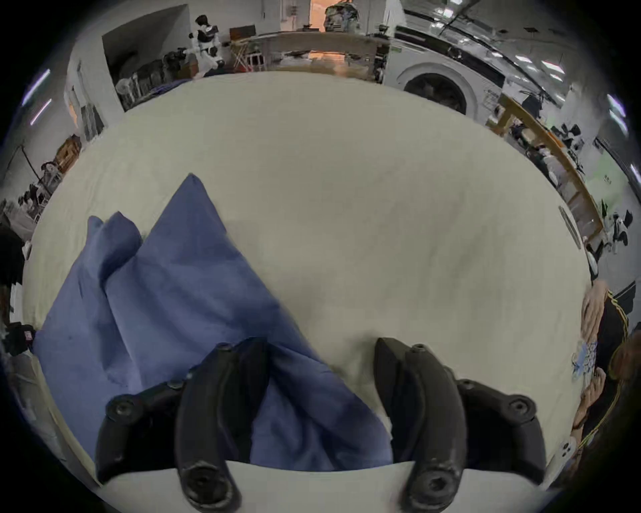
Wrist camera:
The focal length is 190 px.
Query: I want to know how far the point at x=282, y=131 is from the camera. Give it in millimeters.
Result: 199 mm
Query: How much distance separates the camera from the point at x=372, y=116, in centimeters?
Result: 23.7 cm
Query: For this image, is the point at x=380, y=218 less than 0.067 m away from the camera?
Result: no
